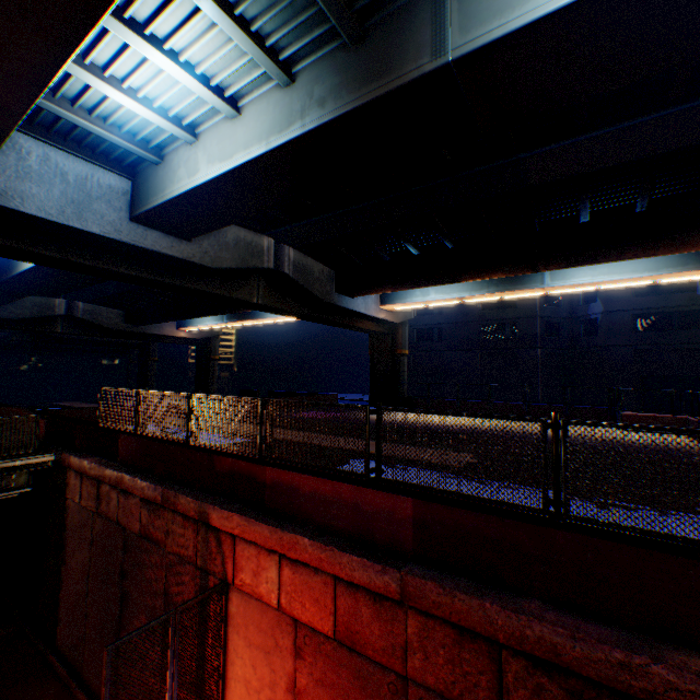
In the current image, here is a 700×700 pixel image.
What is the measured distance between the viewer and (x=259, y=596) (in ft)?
20.8

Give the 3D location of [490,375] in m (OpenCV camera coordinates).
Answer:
(14.23, 2.60, 35.44)

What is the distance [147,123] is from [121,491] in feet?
32.3

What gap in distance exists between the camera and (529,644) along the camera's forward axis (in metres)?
3.82

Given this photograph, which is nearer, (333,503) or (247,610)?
(333,503)

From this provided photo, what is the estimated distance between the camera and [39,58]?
5.61m

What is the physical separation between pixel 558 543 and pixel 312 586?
150 inches

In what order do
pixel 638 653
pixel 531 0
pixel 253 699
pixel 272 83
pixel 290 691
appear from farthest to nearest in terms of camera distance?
pixel 272 83
pixel 253 699
pixel 290 691
pixel 531 0
pixel 638 653

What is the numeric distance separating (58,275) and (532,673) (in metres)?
23.6

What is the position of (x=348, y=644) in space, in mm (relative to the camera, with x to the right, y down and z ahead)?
(-25, 4471, 5309)

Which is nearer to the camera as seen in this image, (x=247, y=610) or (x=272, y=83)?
(x=247, y=610)

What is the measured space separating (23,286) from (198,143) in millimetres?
18956

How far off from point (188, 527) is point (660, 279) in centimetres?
2248

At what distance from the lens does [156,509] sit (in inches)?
331

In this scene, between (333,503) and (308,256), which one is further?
(308,256)

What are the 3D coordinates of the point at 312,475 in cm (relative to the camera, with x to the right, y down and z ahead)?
(-66, 219, 612)

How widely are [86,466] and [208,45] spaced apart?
11259 mm

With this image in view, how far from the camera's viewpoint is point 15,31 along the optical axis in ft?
16.9

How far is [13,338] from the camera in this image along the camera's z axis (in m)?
40.5

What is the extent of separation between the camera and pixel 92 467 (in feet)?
33.2

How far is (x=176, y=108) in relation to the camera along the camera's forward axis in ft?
28.5

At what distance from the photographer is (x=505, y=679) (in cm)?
407

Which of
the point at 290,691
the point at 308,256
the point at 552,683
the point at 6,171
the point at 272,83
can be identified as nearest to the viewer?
the point at 552,683
